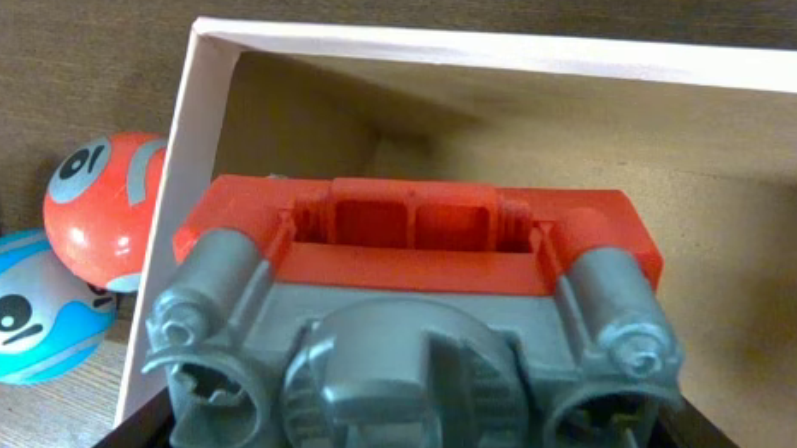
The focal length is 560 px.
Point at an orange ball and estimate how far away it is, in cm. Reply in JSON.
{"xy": [105, 183], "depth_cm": 18.8}
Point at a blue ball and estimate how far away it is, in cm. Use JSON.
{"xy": [28, 318], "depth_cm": 20.0}
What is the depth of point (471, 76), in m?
0.108
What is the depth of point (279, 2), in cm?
23.4
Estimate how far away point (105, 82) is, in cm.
26.4
